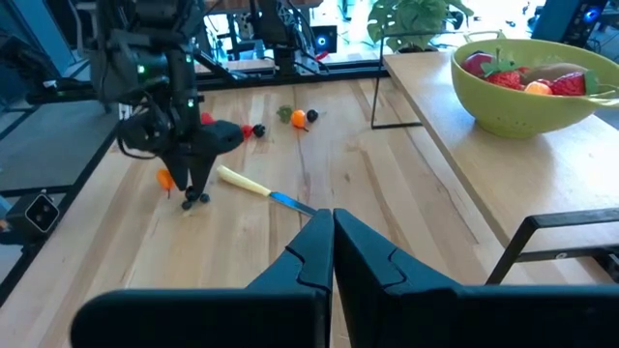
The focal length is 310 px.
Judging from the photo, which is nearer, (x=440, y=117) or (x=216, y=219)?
(x=440, y=117)

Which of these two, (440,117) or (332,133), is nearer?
(440,117)

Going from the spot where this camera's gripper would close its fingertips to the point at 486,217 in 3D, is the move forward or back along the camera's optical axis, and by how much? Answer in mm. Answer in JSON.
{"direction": "forward", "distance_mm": 159}

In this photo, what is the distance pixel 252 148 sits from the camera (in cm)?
58.6

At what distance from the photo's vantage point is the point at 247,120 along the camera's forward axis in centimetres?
66.3

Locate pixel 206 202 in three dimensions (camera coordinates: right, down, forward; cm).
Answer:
(-15.6, 4.6, 48.5)

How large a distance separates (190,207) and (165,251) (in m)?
0.079

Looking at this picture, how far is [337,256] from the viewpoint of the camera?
0.305ft

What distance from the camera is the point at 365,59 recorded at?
2.776ft

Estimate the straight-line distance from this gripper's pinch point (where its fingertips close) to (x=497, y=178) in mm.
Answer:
248

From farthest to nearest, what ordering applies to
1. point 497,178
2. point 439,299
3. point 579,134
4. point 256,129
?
point 256,129, point 579,134, point 497,178, point 439,299

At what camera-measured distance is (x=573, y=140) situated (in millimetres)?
331

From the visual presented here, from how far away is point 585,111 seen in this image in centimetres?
25.9

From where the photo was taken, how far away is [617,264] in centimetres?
34.7

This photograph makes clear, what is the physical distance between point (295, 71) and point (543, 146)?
1.910 feet

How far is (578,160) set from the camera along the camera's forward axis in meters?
0.305

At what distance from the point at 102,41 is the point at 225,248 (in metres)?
0.280

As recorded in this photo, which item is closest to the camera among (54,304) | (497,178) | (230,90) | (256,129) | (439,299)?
(439,299)

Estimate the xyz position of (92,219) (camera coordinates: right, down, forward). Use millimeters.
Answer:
(-321, 70, 465)

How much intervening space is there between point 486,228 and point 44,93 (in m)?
0.962

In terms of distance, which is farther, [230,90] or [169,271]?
[230,90]

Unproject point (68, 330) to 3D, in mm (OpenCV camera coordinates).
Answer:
(-264, 173, 342)

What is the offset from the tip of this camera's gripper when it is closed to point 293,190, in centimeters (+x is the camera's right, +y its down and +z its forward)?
(-3.3, 1.0, 38.7)

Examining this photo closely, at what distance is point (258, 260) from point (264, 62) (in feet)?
2.055

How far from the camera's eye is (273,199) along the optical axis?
0.485 m

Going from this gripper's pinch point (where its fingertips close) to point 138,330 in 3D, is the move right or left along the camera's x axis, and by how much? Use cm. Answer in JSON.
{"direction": "left", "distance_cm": 2.9}

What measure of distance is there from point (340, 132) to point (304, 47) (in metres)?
0.276
